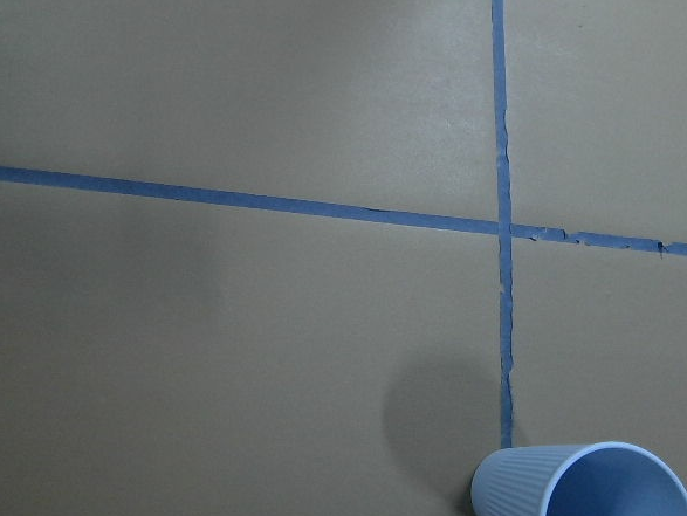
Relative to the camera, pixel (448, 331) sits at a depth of 375 millimeters.
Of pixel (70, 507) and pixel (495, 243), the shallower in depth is pixel (70, 507).
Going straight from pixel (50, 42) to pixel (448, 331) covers 339 millimeters.
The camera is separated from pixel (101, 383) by 329 millimeters.
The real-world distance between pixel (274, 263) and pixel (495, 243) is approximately 160 millimeters.
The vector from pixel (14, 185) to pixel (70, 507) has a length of 201 millimeters.
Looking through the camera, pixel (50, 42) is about 370 millimeters away.
